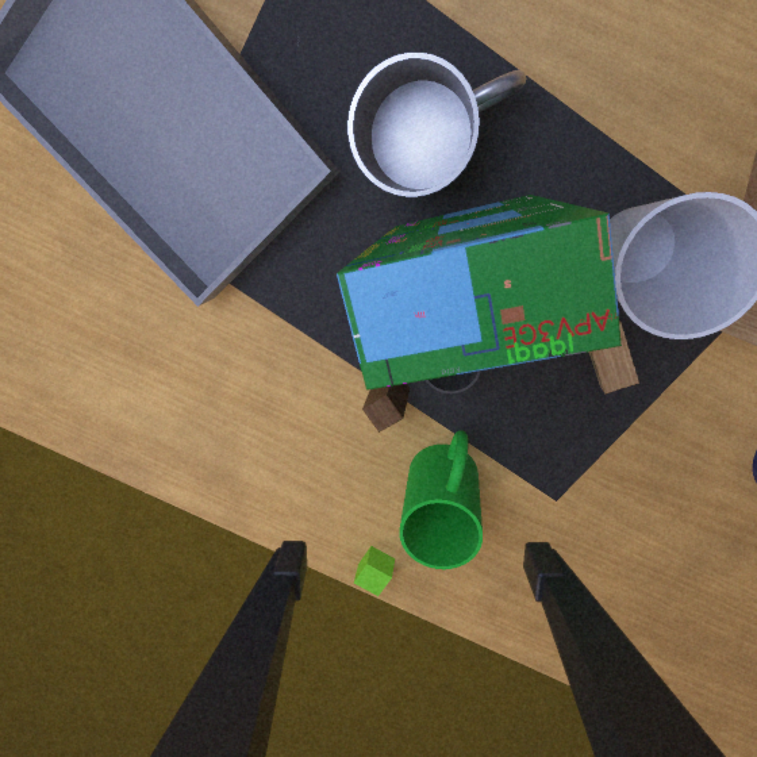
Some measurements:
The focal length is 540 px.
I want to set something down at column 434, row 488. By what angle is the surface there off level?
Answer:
~90°.
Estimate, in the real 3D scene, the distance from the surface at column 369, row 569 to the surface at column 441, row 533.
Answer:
~9.9 centimeters.
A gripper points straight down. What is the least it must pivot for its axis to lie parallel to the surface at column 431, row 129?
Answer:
~90°.
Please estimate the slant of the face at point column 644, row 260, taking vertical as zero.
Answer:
~90°.
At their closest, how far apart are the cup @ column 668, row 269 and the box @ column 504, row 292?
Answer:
~3.0 centimeters.
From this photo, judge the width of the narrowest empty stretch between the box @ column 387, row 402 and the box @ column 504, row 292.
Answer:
~7.1 centimeters.
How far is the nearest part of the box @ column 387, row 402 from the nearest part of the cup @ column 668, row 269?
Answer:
~17.7 centimeters.
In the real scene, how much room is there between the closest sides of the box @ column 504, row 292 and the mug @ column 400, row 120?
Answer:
~2.0 centimeters.
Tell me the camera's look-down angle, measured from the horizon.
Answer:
~68°.
